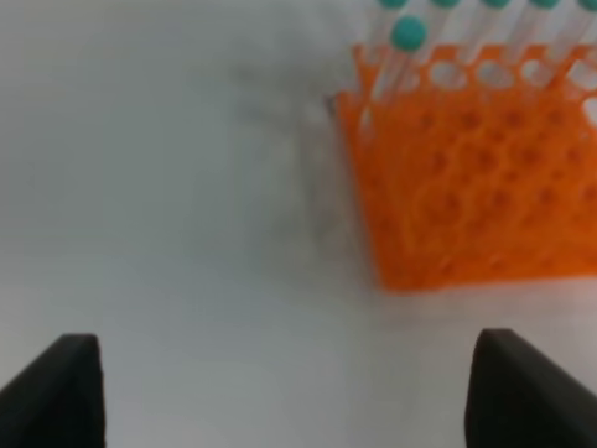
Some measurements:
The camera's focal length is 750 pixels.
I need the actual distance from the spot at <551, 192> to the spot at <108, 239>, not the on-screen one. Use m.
0.30 m

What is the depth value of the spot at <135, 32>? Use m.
0.56 m

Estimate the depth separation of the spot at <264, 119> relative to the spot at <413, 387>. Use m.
0.08 m

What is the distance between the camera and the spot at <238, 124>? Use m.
0.54 m

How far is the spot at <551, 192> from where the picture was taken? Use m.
0.53 m

